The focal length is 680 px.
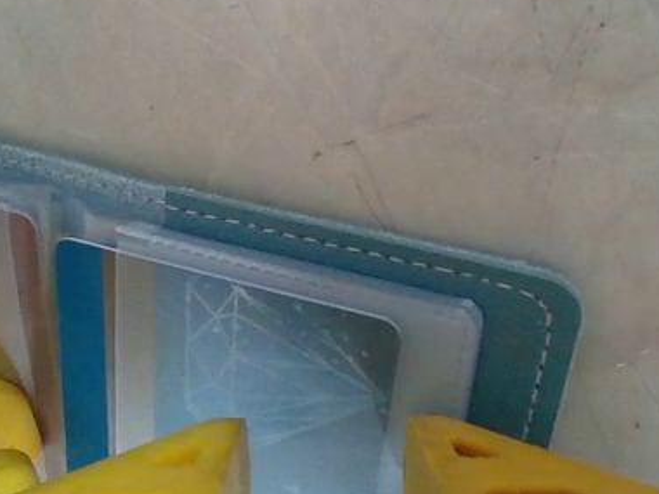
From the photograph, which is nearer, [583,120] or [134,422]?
[583,120]

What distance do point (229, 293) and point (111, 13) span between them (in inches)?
1.74

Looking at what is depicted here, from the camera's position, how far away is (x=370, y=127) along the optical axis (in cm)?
8.8

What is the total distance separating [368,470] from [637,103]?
6.3cm

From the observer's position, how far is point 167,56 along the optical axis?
95 mm

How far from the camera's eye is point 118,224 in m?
0.105

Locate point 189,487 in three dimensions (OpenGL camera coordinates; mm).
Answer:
(-15, -25, -73)

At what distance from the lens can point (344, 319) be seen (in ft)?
0.311

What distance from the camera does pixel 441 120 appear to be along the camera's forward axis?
0.277 feet

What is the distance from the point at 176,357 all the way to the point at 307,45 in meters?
0.053

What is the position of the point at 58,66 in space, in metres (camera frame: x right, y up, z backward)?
(-0.042, 0.028, -0.103)

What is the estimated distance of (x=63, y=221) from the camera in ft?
0.356

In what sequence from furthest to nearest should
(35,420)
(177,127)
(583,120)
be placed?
(35,420) → (177,127) → (583,120)

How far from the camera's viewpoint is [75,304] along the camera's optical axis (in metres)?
0.112

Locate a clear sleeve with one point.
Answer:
[436, 318]

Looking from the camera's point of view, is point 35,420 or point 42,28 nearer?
point 42,28

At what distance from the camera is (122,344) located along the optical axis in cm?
11.1

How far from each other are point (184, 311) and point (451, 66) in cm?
5.4
